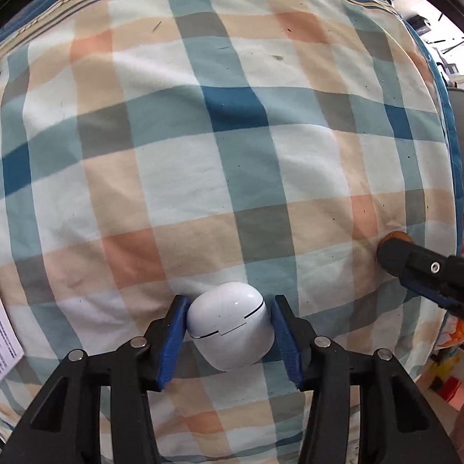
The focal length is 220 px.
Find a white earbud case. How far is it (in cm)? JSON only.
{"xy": [229, 325], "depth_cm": 10.0}
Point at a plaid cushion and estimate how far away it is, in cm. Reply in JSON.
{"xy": [227, 161], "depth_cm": 11.2}
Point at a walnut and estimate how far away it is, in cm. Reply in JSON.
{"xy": [397, 235], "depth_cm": 12.5}
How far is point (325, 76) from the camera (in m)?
0.110
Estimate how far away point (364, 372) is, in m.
0.056
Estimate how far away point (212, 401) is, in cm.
13.5
